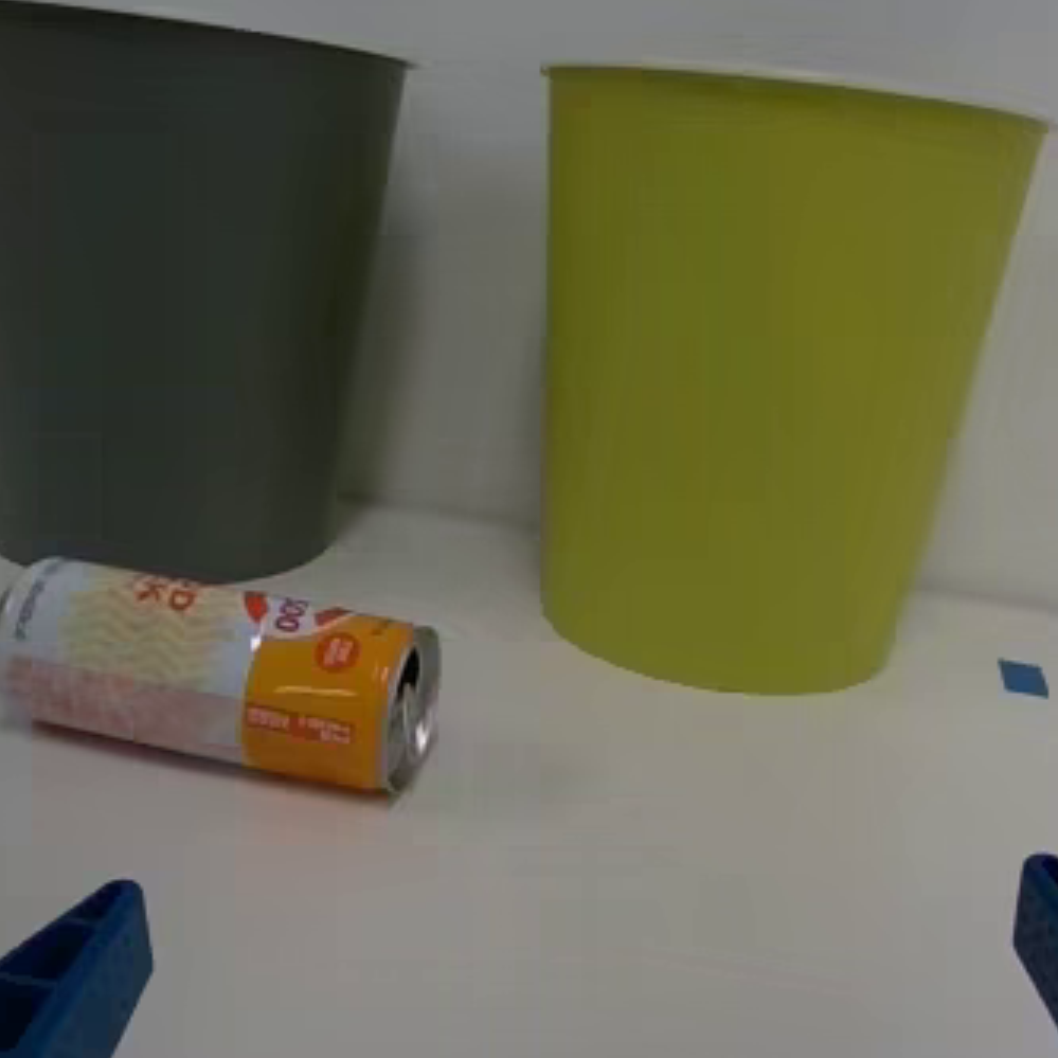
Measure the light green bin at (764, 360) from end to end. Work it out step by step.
Real span: about 23.0 cm
Opposite edges: (751, 691), (797, 76)
Apparent span = sqrt((797 - 751)^2 + (691 - 76)^2) = 617 px
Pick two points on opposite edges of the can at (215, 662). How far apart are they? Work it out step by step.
Real span: about 5.2 cm
Opposite edges: (195, 756), (232, 588)
Apparent span = sqrt((232 - 195)^2 + (756 - 588)^2) = 172 px
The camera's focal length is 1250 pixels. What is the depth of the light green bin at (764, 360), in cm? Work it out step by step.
Distance from the camera = focal length * real span / apparent span = 1250 * 23.0 / 617 = 46.6 cm
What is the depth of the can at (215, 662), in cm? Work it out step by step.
Distance from the camera = focal length * real span / apparent span = 1250 * 5.2 / 172 = 37.8 cm
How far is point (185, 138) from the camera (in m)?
0.465
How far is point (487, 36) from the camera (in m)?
0.607
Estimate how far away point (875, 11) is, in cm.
57.7
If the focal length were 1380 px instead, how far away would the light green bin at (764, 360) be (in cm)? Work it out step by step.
Distance from the camera = focal length * real span / apparent span = 1380 * 23.0 / 617 = 51.4 cm
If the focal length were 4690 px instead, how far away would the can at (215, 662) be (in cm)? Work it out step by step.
Distance from the camera = focal length * real span / apparent span = 4690 * 5.2 / 172 = 141.8 cm
